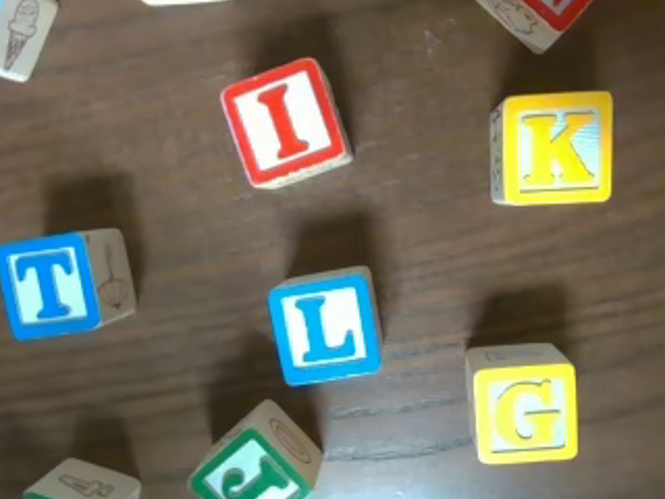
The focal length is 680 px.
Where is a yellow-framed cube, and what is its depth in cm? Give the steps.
Location: (551, 129)
Edges: (551, 94), (551, 204)
Apparent size = 204 - 94 = 110 px
Actual size ≈ 3.0 cm
Distance from the camera = focal length · actual size / apparent size = 680 · 3.0 / 110 = 18.5 cm
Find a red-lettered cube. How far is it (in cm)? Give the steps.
Location: (287, 132)
Edges: (267, 73), (304, 177)
Apparent size = √((304 - 267)² + (177 - 73)²) = 110 px
Actual size ≈ 3.1 cm
Distance from the camera = focal length · actual size / apparent size = 680 · 3.1 / 110 = 19.2 cm
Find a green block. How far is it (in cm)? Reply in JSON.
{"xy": [246, 483], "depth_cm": 21.5}
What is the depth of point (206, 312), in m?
0.24
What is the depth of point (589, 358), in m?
0.23
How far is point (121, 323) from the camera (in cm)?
24.1
